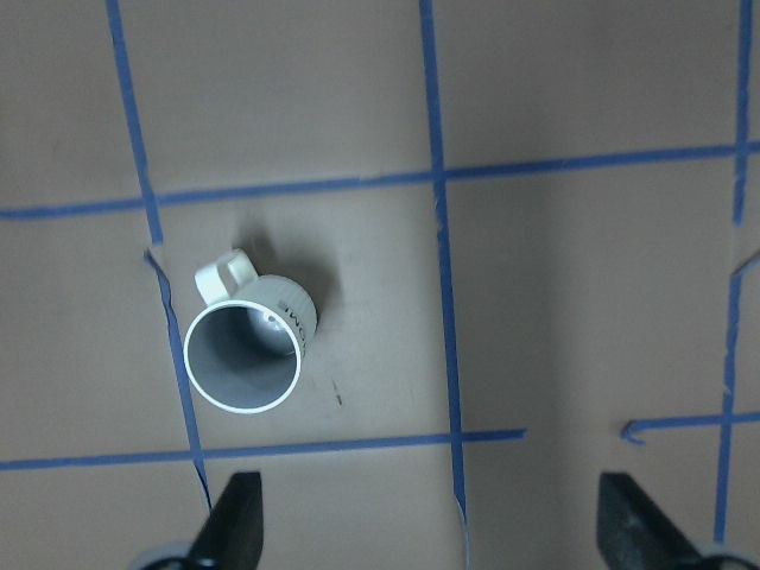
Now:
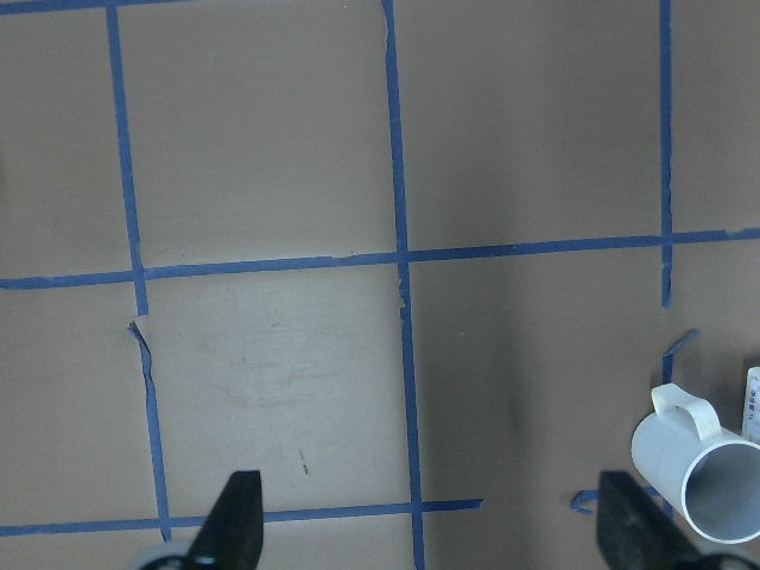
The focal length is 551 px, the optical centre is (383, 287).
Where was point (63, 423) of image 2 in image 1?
[85, 358]
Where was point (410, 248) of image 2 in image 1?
[446, 165]
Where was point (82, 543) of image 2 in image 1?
[116, 475]
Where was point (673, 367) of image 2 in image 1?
[742, 288]
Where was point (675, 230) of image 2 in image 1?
[751, 139]
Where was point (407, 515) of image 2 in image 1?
[447, 446]
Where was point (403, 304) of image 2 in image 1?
[440, 226]
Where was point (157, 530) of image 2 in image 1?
[189, 462]
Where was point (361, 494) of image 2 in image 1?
[397, 425]
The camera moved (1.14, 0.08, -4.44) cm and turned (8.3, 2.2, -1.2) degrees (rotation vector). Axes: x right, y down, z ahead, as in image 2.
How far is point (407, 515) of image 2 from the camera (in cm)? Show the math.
Match in image 1: (447, 446)
Lens distortion: small
With the camera's turn undone = (447, 446) rotated by (-8.3, -2.2, 1.2) degrees = (424, 537)
Parallax in y = 537 - 515 = 22 px
Pixels from centre = 537 - 287 = 250 px
Depth = (focal length * move down - pixels from centre * move ahead) / parallax = (551 * 0.08 - 250 * (-4.44)) / 22 = (44.08 - (-1110)) / 22 = 1154.08 / 22 = 52.5 cm
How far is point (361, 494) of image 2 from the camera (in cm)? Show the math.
Match in image 1: (397, 425)
Lens distortion: small
With the camera's turn undone = (397, 425) rotated by (-8.3, -2.2, 1.2) degrees = (372, 514)
Parallax in y = 514 - 494 = 20 px
Pixels from centre = 514 - 287 = 227 px
Depth = (focal length * move down - pixels from centre * move ahead) / parallax = (551 * 0.08 - 227 * (-4.44)) / 20 = (44.08 - (-1007.88)) / 20 = 1051.96 / 20 = 52.6 cm
